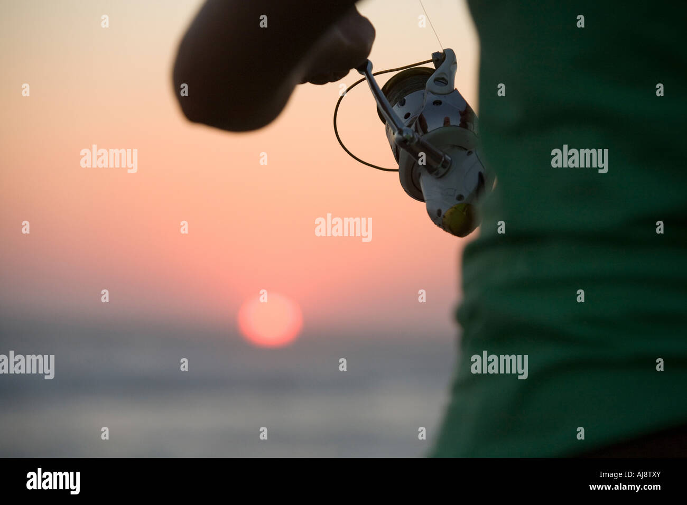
- When you look at this photo, can you tell me which of the two, point 593,76 or the fishing reel @ 432,141, is positioned farther away from the camera that took it?
= fishing reel @ 432,141
- camera to point 568,184 distance pls
Use millimeters.
= 480
- How far is point 486,354 located from the fishing reel @ 432,141 (millimeters)?
= 203
- Check whether the distance from the camera to point 486,354 is below 210mm. (yes/no)
= no
